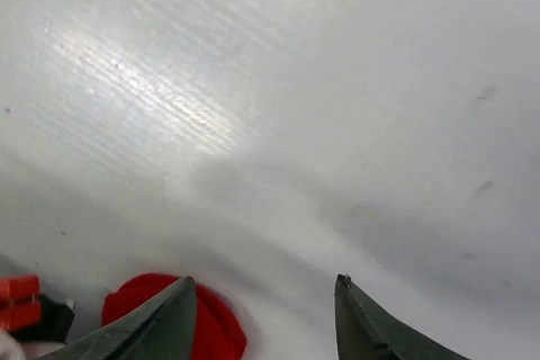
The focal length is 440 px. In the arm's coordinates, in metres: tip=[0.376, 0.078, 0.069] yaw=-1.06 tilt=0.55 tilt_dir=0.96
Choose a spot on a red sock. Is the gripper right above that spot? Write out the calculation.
Red sock: pixel (218, 344)
Spot straight below the gripper: (302, 226)
Gap right in the picture ≈ -0.041 m
Gap up in the picture ≈ -0.067 m
Picture right, in the arm's axes = (cos(yaw), sin(yaw)) = (cos(-1.06), sin(-1.06)) = (0.489, -0.872)
Picture up, in the arm's axes = (-sin(yaw), cos(yaw)) = (0.872, 0.489)
Move = gap right × picture right + gap up × picture up = -0.041 × (0.489, -0.872) + (-0.067) × (0.872, 0.489) = (-0.078, 0.003) m
Goal = tip + move = (0.376, 0.078) + (-0.078, 0.003) = (0.298, 0.081) m
Length of the move = √((-0.078)² + 0.003²) = 0.078 m
Lined up (within 0.02 m)? 0.078 ≥ 0.02, so no
